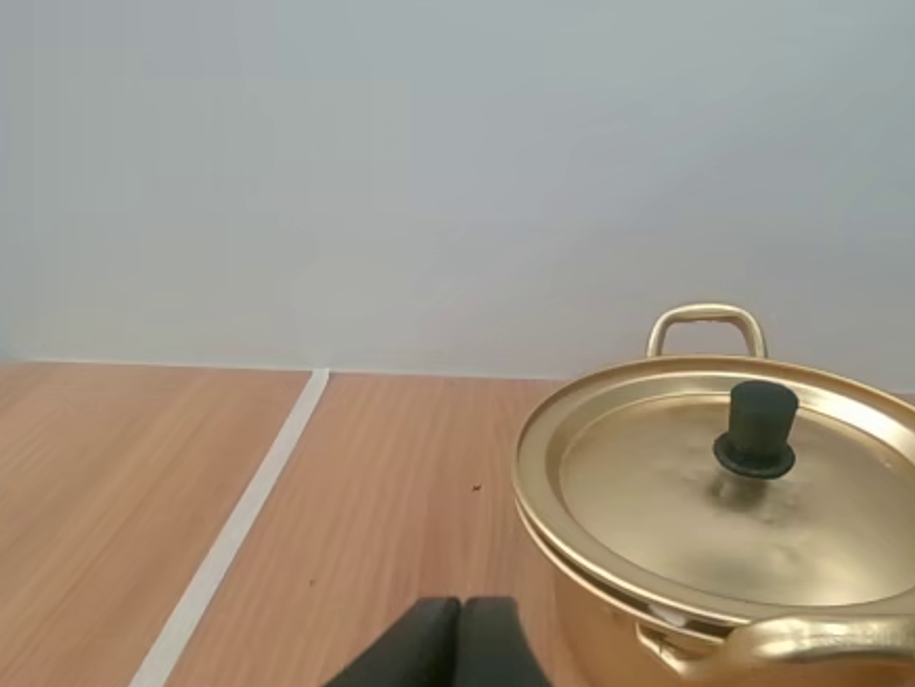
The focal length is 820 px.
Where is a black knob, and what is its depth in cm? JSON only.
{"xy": [750, 447], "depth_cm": 27.7}
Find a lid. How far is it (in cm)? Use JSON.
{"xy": [738, 489], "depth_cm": 27.6}
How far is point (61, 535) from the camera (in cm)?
35.6
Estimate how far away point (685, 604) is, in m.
0.221
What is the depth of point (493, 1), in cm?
38.9
